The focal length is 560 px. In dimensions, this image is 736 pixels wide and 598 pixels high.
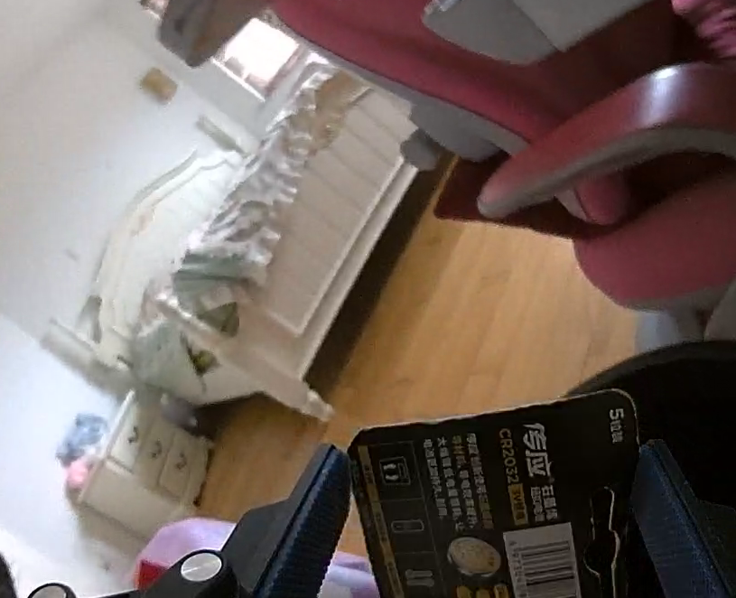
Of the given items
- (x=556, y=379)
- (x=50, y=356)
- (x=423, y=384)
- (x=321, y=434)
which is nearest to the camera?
(x=556, y=379)

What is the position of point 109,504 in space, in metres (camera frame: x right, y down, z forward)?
(-1.418, 1.040, 2.605)

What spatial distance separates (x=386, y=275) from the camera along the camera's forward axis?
225.7 cm

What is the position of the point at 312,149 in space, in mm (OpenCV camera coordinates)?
(-222, -562, 2072)

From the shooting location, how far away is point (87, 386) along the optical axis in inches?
128.40

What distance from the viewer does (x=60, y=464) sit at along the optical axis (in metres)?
2.732

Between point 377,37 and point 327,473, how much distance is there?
388 mm

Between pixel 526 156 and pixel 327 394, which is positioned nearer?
pixel 526 156

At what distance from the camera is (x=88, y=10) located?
12.078 feet

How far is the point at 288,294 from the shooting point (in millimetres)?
1936

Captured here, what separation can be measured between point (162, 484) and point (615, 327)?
244.2 centimetres

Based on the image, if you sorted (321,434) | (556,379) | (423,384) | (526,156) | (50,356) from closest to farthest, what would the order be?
(526,156), (556,379), (423,384), (321,434), (50,356)

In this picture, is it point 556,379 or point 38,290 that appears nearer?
point 556,379

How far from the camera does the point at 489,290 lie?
153.3 centimetres

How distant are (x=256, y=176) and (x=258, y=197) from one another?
0.269 ft

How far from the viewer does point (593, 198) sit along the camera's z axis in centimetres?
43.7

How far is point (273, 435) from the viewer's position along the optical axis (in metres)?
2.282

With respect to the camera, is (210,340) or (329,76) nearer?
(210,340)

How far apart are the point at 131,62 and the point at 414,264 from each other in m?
3.275

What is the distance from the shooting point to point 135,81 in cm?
388.7

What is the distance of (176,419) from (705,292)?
3.103 m

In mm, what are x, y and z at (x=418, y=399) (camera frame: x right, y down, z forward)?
(133, 271, 1488)

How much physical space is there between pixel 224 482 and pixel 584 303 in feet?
6.465
